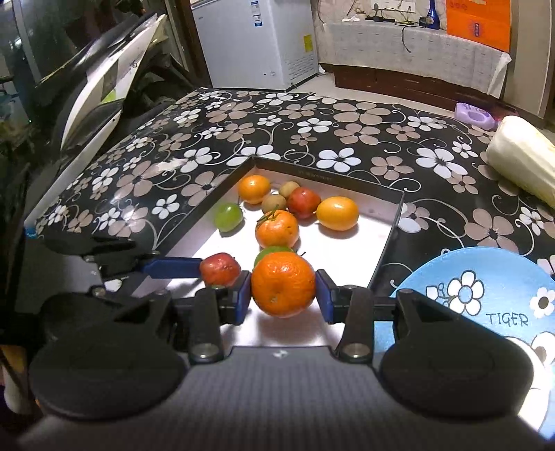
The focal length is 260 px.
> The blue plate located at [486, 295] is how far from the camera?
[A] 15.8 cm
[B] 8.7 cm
[A] 15.8 cm
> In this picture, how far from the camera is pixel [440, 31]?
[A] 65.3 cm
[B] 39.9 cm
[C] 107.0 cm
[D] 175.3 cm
[C] 107.0 cm
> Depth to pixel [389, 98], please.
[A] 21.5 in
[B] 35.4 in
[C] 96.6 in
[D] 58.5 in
[D] 58.5 in
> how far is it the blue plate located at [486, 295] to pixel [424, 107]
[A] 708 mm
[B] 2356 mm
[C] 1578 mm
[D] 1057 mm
[C] 1578 mm
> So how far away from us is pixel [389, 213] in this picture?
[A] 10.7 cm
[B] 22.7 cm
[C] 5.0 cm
[B] 22.7 cm
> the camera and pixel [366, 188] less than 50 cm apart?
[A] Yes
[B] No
[A] Yes
